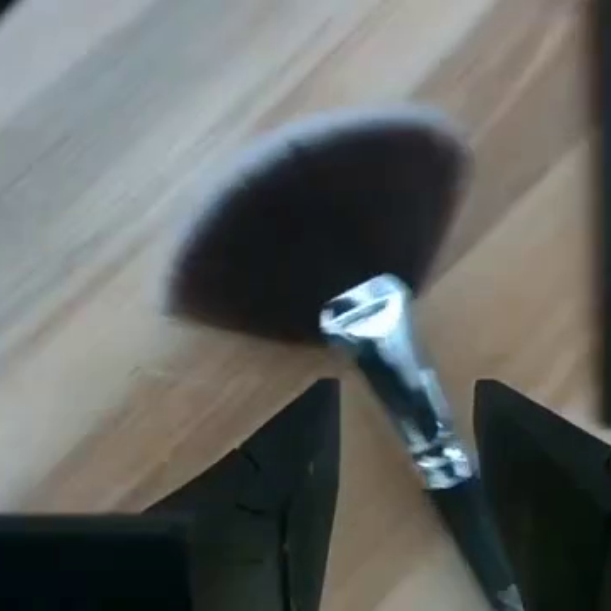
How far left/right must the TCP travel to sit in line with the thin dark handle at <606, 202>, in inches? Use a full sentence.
In the left-right direction, the thin dark handle at <606, 202> is displaced from the claw by 1.9 in right.

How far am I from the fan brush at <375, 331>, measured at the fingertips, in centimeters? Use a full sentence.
From the end effector fingertips to the fan brush at <375, 331> it is 1.8 cm.

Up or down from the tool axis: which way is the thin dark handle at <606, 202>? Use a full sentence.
For pointing at the thin dark handle at <606, 202>, the required vertical shift in the gripper frame is up.

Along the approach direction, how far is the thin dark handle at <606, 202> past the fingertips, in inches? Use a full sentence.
The thin dark handle at <606, 202> lies ahead of the gripper tips, along the gripper axis, by 1.5 in.

